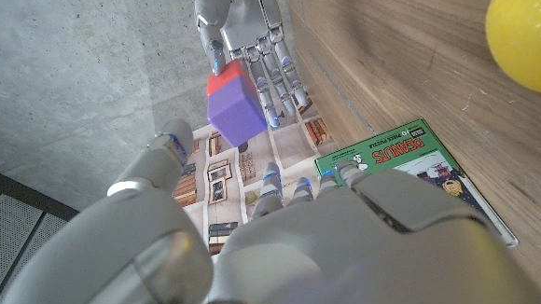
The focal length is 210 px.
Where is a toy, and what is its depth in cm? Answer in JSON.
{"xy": [235, 106], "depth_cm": 18.6}
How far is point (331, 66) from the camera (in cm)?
56.3
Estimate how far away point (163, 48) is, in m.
0.83
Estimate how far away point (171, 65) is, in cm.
88.2
